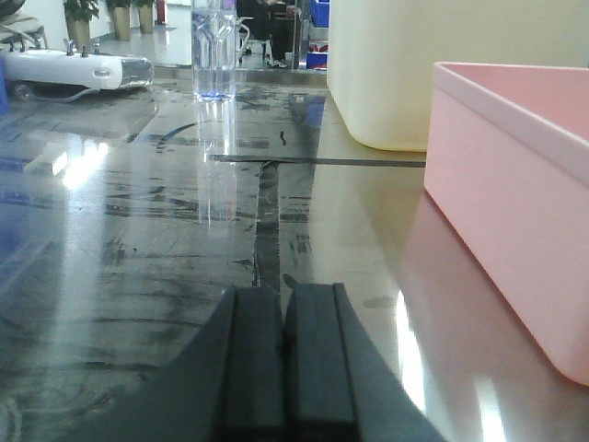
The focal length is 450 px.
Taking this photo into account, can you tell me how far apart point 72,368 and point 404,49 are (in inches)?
14.59

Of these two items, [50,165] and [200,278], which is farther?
[50,165]

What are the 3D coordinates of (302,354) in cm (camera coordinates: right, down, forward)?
(0.3, 2.7, 8.0)

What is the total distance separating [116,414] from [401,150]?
440mm

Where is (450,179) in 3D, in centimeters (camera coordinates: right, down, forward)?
(12.0, -1.6, 33.0)

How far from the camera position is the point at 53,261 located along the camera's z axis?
267 mm

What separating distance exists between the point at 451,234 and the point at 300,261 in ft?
0.38

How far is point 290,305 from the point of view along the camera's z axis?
0.314ft

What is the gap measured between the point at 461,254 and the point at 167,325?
0.19 m

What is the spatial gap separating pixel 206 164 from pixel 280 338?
0.35 metres

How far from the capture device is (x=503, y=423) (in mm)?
179

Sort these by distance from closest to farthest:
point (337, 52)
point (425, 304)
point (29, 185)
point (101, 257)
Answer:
1. point (425, 304)
2. point (101, 257)
3. point (29, 185)
4. point (337, 52)

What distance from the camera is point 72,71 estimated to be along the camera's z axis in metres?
0.59

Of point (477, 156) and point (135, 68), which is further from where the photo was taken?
point (135, 68)

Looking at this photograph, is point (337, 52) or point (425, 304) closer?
point (425, 304)

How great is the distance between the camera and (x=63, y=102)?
0.60 m

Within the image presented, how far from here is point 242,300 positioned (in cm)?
9.8

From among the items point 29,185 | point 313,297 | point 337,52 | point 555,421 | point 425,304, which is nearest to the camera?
point 313,297

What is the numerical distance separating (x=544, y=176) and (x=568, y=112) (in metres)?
0.20

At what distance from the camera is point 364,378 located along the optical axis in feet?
0.25

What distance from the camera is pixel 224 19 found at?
61.6cm

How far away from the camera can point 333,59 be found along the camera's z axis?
0.65 meters

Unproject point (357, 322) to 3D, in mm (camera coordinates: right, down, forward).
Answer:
(15, 24, 91)
